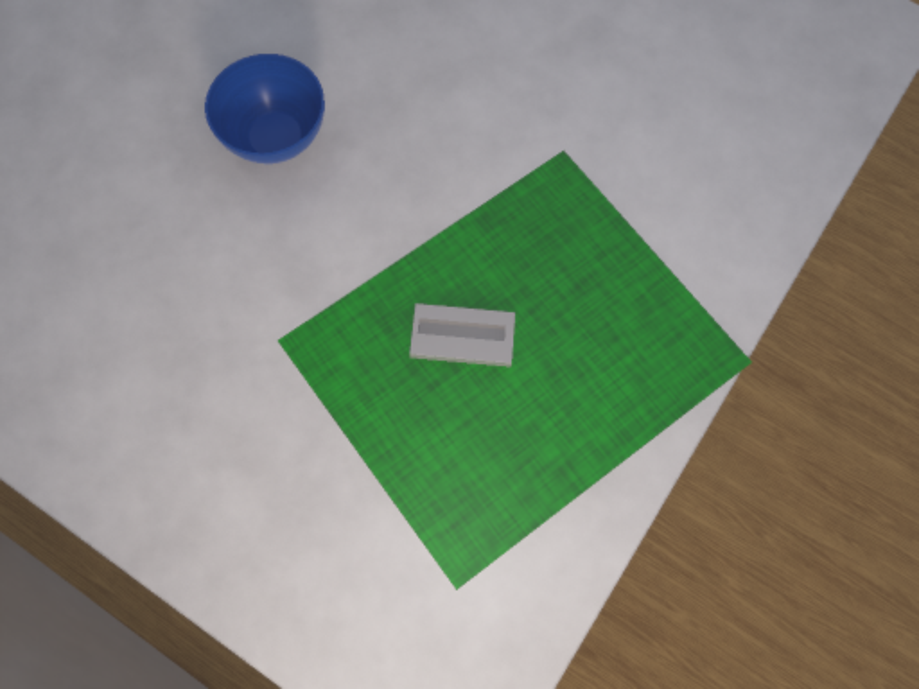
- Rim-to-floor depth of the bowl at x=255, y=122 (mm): 53 mm
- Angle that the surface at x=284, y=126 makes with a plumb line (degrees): 89°
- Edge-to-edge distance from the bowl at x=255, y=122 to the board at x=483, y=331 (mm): 177 mm
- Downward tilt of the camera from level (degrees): 71°
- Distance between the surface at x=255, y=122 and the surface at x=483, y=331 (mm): 308 mm
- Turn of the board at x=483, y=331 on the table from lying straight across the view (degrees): 5°
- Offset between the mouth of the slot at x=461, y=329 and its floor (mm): 9 mm
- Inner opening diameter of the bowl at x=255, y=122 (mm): 104 mm
